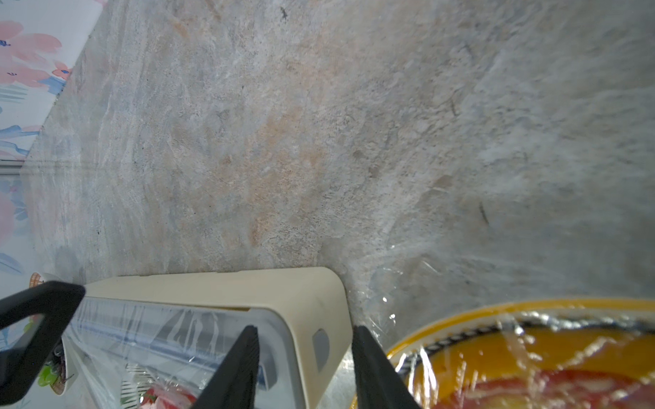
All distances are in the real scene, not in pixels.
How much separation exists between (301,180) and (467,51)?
0.358 ft

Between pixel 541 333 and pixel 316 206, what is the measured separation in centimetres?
11.7

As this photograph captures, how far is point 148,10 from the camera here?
23.0cm

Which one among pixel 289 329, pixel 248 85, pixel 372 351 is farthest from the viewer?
pixel 248 85

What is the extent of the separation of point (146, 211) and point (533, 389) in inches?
13.18

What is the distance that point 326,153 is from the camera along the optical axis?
0.154m

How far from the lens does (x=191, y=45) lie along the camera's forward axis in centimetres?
20.5

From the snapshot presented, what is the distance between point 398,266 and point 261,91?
0.146 meters

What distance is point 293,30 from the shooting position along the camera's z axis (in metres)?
0.158

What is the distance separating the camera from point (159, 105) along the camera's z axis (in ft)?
0.770

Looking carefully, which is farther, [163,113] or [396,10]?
[163,113]

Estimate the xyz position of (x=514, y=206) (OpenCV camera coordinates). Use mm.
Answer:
(84, 1, 115)

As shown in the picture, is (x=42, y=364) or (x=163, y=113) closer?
(x=42, y=364)

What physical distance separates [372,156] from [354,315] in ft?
0.309

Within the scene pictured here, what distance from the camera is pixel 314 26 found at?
0.151 metres

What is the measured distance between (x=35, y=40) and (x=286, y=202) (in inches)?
17.97

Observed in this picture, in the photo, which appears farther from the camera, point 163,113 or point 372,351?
point 163,113

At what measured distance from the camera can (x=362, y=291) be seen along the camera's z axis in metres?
0.152

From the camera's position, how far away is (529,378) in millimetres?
96

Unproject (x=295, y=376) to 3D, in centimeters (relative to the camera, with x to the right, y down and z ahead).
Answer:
(-1.4, 6.8, 10.2)

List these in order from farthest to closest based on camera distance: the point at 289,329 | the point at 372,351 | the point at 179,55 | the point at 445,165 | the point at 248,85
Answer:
the point at 179,55 > the point at 248,85 > the point at 445,165 > the point at 289,329 > the point at 372,351

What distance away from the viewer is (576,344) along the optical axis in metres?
0.090

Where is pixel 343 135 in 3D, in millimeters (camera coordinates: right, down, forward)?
(9, -39, 148)
